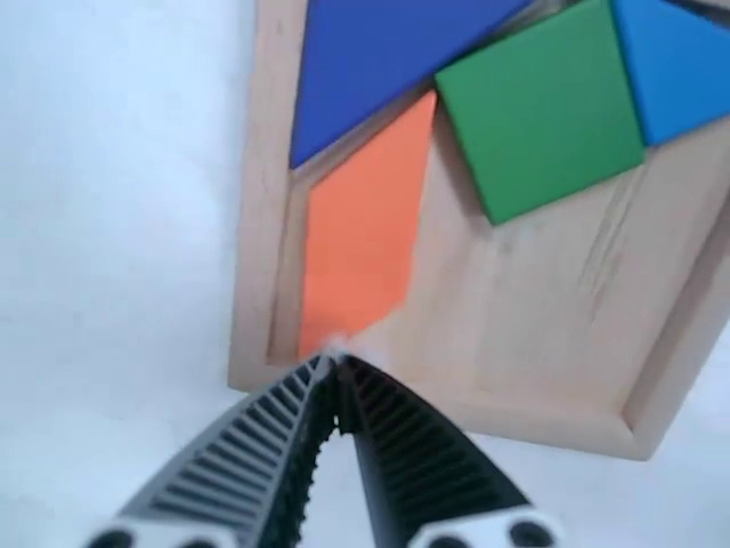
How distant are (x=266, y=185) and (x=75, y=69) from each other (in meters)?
0.047

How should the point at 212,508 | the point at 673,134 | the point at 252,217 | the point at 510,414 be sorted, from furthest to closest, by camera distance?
the point at 510,414 > the point at 252,217 > the point at 673,134 > the point at 212,508

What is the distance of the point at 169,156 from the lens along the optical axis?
0.396 feet

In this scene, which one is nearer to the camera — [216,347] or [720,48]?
[720,48]

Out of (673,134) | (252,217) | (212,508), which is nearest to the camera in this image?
(212,508)

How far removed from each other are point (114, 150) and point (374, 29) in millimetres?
66

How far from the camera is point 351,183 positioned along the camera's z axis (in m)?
0.117

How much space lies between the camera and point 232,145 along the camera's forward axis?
11.9 cm

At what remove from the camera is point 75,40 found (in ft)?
0.363

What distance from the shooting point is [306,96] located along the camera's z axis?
0.350 ft

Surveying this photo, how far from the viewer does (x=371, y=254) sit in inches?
4.90

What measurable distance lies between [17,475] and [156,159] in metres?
0.118

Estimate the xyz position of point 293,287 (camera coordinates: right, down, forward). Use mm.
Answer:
(-19, 3, 134)

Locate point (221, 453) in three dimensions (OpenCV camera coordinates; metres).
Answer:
(-0.025, 0.032, 0.092)

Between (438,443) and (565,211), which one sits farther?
(565,211)

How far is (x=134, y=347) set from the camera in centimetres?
14.3

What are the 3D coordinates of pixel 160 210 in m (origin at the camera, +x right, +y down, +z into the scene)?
(-0.050, -0.016, 0.126)

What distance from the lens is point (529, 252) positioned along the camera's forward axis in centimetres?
12.8

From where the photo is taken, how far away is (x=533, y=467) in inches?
6.22

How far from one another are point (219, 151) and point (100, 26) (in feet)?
0.112

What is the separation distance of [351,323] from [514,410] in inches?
2.19

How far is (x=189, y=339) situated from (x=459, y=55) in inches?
3.88

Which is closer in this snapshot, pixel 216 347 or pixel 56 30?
pixel 56 30
